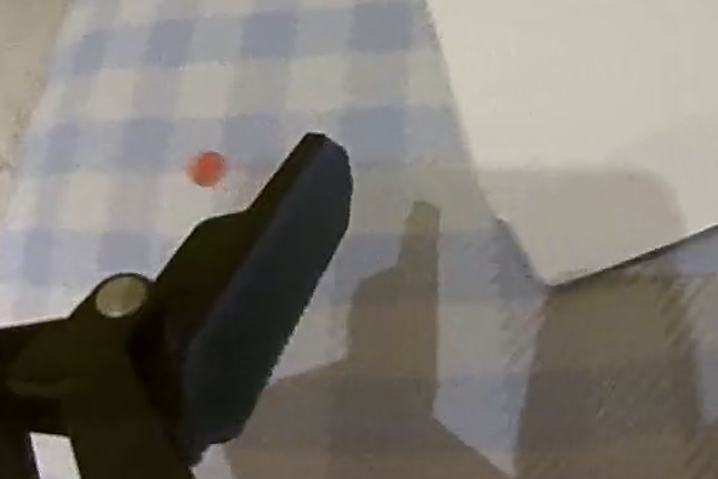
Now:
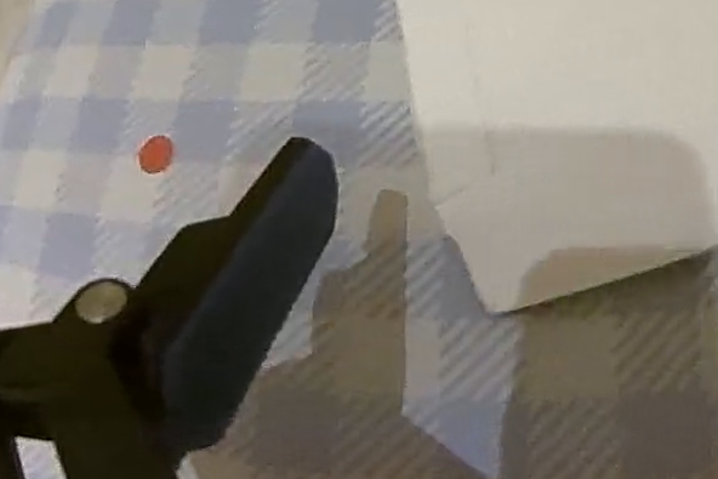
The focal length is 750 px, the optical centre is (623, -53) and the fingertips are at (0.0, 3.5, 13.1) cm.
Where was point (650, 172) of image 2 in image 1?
[676, 152]
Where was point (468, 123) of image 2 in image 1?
[507, 120]
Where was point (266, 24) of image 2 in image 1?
[303, 40]
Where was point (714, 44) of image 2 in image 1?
out of view
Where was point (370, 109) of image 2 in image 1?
[413, 113]
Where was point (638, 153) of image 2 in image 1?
[663, 136]
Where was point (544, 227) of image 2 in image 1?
[585, 207]
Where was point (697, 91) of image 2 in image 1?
[713, 78]
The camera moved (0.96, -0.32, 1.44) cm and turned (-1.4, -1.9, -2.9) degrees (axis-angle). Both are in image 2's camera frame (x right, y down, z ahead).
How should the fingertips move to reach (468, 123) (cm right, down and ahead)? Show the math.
In image 1: (507, 120)
Lens distortion: small
Without the rotation = (507, 120) rotated by (1.4, 1.9, 2.9) degrees = (525, 95)
Shift in x = 525 - 468 = 57 px
Pixels from centre = 525 - 623 = -98 px
Depth = (focal length × move right - pixels from centre × move ahead) / shift = (750 × 0.96 - (-98) × 1.44) / 57 = (720 - (-141.12)) / 57 = 861.12 / 57 = 15.1 cm
Right of the camera ≈ -3.2 cm
Down from the camera ≈ 3.7 cm
Offset = (right, down, depth) - fingertips = (-3.2, 3.7, 15.1) - (0.0, 3.5, 13.1) = (-3.2, 0.2, 2.0) cm
Is that point where the fingertips would close? no
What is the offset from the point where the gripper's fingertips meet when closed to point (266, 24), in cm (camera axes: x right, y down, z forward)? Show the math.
In image 1: (303, 40)
Lens distortion: too large to triangulate
Depth ≈ 16.0 cm
Right of the camera ≈ -8.3 cm
Down from the camera ≈ 1.8 cm
Offset = (right, down, depth) - fingertips = (-8.3, 1.8, 16.0) - (0.0, 3.5, 13.1) = (-8.3, -1.7, 2.9) cm
Is that point where the fingertips would close? no
